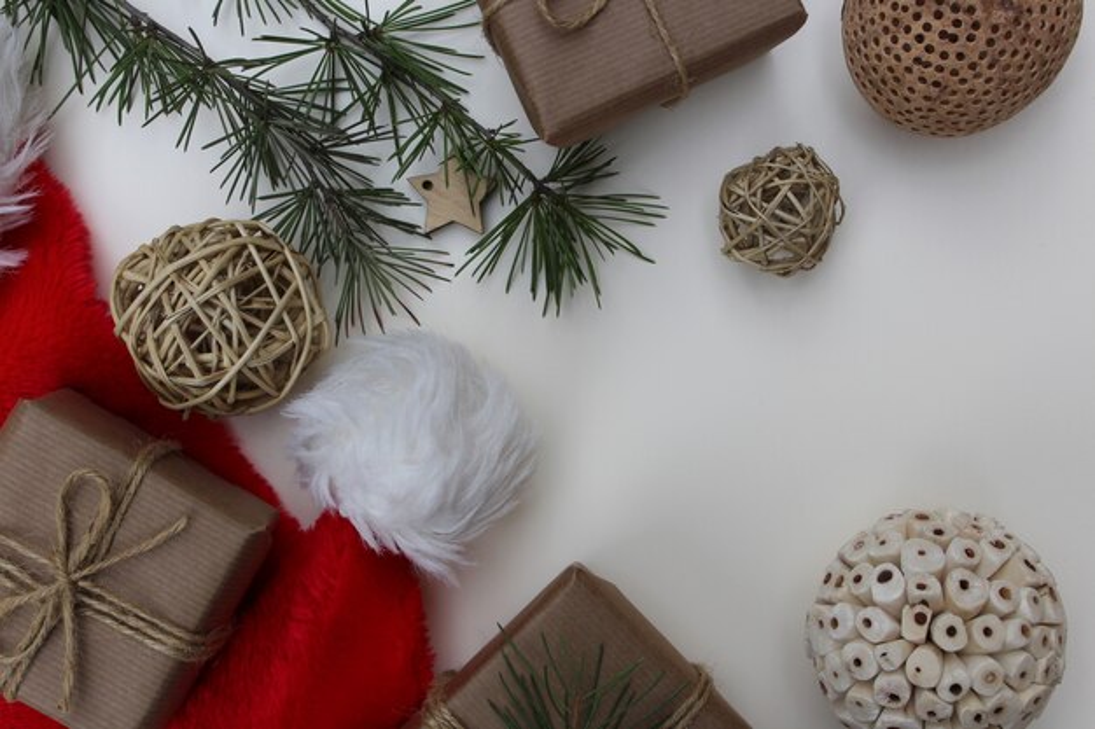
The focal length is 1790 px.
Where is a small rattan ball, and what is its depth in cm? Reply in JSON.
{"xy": [219, 317], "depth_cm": 53.7}
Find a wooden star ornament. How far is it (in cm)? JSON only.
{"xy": [452, 196], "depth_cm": 58.5}
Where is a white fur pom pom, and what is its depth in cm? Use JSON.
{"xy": [413, 446], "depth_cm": 54.6}
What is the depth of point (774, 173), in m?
0.553
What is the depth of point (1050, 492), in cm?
58.5
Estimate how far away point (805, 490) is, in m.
0.588
